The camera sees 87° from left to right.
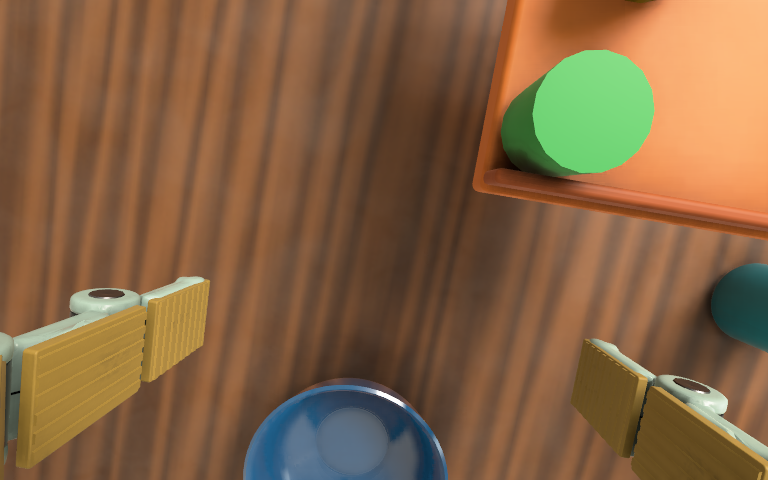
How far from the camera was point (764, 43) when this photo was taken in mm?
144

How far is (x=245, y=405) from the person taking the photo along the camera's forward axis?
30.7cm

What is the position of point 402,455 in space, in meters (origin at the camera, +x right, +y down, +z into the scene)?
(0.013, 0.156, 0.296)

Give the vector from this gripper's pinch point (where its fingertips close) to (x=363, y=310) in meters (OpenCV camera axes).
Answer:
(-0.018, 0.003, 0.103)

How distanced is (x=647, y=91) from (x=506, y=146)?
0.044m

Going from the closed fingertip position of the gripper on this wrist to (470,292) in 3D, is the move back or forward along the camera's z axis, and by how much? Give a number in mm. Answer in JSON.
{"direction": "forward", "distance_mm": 99}

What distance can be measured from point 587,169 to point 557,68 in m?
0.030

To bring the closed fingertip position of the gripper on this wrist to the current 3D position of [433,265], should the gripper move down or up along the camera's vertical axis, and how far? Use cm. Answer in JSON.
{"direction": "up", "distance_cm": 3.0}

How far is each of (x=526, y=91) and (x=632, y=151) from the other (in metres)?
0.036

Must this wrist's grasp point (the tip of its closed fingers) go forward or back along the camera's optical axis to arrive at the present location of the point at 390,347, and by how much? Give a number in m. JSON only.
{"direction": "forward", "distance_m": 0.105}

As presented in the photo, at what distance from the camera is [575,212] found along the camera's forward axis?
0.286 meters

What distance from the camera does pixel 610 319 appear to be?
0.294 m

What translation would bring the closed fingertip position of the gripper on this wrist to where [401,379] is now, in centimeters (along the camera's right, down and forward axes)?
(1.0, 5.5, 10.8)

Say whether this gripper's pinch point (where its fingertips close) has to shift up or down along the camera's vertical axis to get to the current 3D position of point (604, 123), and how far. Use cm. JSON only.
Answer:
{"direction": "up", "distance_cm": 8.1}

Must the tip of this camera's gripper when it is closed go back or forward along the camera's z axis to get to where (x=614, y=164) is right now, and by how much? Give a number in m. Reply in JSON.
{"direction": "back", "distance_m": 0.078}

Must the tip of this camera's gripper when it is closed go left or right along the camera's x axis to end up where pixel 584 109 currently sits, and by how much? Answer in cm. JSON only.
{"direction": "right", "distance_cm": 5.3}

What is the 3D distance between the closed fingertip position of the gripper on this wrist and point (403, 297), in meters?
0.102

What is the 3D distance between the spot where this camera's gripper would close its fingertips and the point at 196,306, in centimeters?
9.0

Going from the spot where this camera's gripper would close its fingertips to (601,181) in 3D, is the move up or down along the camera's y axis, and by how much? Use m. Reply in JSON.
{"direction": "up", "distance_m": 0.069}

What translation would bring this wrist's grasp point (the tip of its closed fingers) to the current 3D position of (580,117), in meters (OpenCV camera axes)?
(0.052, -0.082, -0.079)
